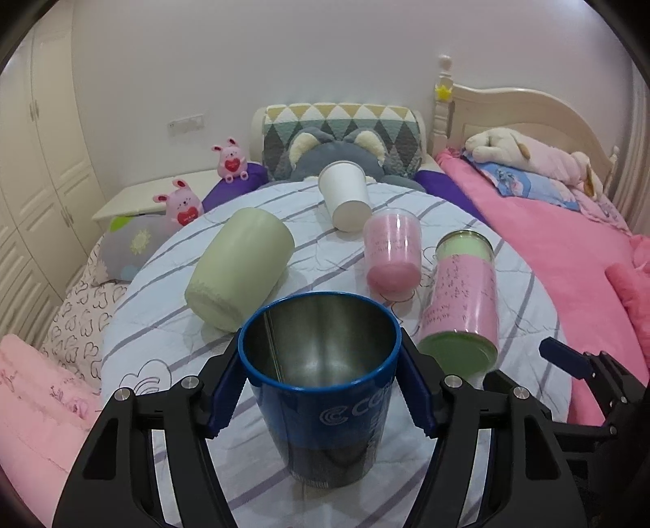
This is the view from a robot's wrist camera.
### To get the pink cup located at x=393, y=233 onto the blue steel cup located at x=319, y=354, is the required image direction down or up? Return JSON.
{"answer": "down"}

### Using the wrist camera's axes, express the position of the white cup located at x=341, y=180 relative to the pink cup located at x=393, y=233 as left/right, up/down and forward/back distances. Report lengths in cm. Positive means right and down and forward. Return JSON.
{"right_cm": -4.1, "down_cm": -8.2, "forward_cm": 8.6}

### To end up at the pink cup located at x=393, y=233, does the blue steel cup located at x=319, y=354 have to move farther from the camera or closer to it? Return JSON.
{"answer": "farther"}

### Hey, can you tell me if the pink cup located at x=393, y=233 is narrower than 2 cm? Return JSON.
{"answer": false}

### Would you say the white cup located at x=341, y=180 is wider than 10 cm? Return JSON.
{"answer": false}

